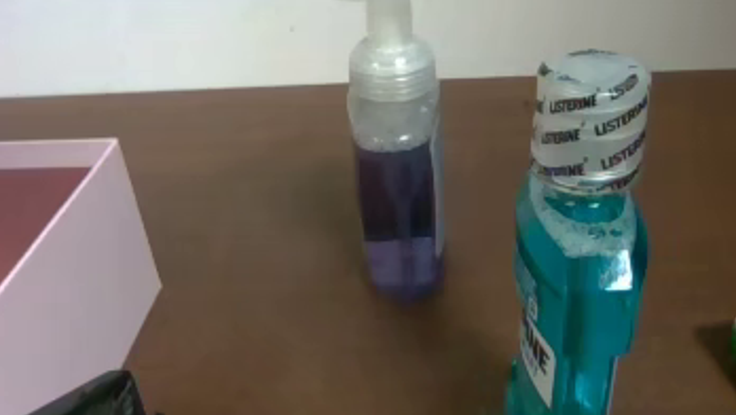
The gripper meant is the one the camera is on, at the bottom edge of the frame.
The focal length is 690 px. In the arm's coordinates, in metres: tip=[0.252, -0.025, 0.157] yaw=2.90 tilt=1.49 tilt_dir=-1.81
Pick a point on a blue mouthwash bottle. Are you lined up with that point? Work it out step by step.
Blue mouthwash bottle: at (578, 221)
Where the gripper would land if lowered straight down: below the picture
Offset right in the picture ~ 0.029 m
Offset up in the picture ~ 0.092 m
Picture right, in the arm's axes = (cos(yaw), sin(yaw)) = (cos(2.90), sin(2.90)) = (-0.971, 0.239)
Picture up, in the arm's axes = (-sin(yaw), cos(yaw)) = (-0.239, -0.971)
Move = offset right * picture right + offset up * picture up = 0.029 * (-0.971, 0.239) + 0.092 * (-0.239, -0.971) = (-0.050, -0.082) m
Target = tip + move = (0.252, -0.025) + (-0.050, -0.082) = (0.202, -0.107) m
Distance to move = sqrt((-0.050)**2 + (-0.082)**2) = 0.096 m
Lined up (within 0.02 m)? 0.096 >= 0.02, so no
